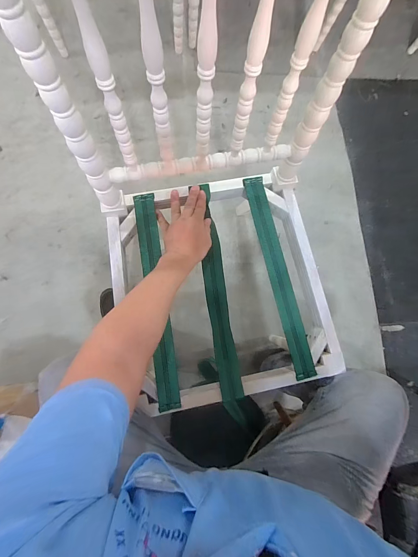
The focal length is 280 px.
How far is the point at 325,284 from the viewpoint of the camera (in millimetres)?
1121

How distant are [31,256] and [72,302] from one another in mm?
217

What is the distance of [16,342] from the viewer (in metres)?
0.972

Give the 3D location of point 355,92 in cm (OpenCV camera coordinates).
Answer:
(60.1, -76.1, 115.0)

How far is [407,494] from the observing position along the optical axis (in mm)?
576

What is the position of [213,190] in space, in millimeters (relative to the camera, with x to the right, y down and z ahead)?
(9, -199, 636)

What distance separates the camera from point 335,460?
49.1cm

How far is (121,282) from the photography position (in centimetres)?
58.9

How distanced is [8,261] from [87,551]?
3.390 ft

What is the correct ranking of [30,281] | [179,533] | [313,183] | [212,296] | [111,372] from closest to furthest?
[179,533]
[111,372]
[212,296]
[30,281]
[313,183]

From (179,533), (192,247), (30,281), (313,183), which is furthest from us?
(313,183)

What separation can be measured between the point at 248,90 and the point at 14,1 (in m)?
0.265

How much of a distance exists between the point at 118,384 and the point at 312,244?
99.0 centimetres

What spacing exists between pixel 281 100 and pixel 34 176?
937 mm

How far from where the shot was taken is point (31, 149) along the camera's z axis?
1.001 metres

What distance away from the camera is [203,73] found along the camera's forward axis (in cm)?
34.9

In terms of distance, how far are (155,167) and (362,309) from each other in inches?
37.36

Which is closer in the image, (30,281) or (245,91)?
(245,91)

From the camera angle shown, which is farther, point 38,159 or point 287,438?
point 38,159

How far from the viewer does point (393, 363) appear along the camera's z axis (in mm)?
1052

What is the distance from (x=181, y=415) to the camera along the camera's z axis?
90.4 cm

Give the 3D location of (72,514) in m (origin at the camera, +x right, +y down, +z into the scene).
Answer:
(-0.097, 0.168, 0.200)
